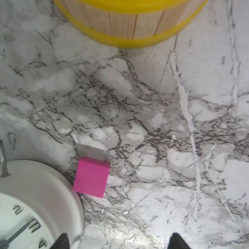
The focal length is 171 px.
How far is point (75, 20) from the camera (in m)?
0.140
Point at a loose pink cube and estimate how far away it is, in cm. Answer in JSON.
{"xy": [91, 178], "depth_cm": 15.9}
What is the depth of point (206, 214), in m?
0.177
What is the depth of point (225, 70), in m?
0.159
